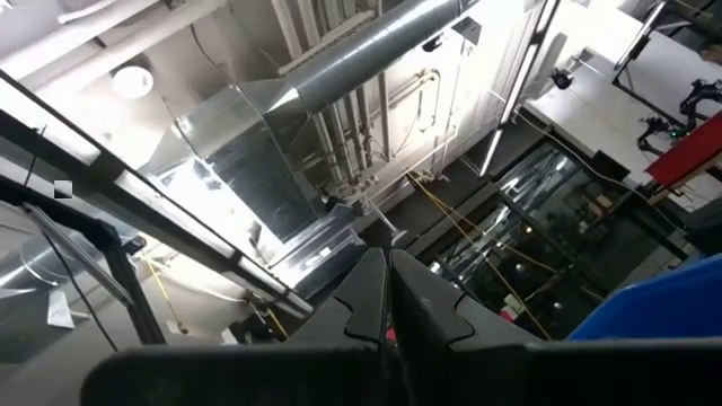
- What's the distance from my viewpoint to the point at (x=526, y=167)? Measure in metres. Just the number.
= 5.577
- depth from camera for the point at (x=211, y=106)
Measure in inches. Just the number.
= 92.8
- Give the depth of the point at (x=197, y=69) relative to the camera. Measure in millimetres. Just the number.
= 2408
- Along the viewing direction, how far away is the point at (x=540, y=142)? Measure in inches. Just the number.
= 222.3
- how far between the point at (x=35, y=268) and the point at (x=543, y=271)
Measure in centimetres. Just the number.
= 531.7
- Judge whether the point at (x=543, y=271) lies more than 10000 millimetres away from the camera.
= no
